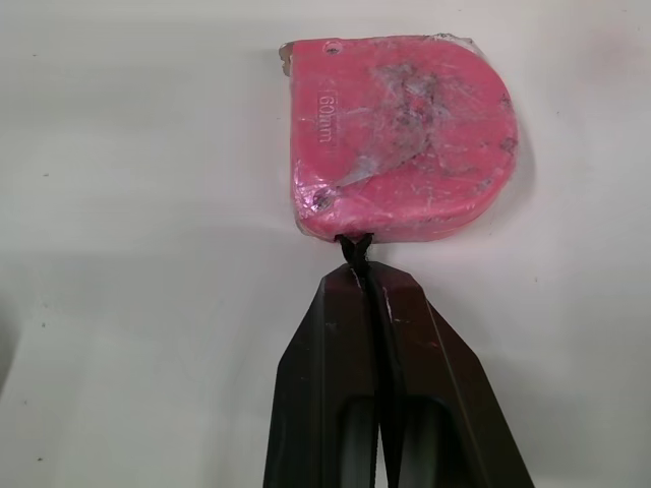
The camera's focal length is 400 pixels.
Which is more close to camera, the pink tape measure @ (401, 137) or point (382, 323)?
point (382, 323)
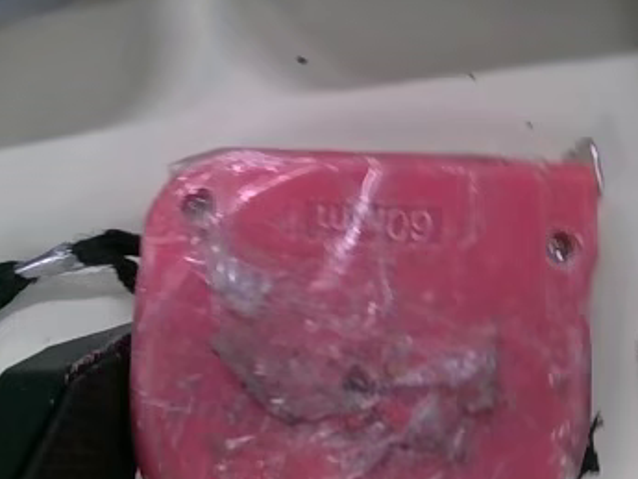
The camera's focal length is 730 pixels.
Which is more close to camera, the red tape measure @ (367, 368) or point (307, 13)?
red tape measure @ (367, 368)
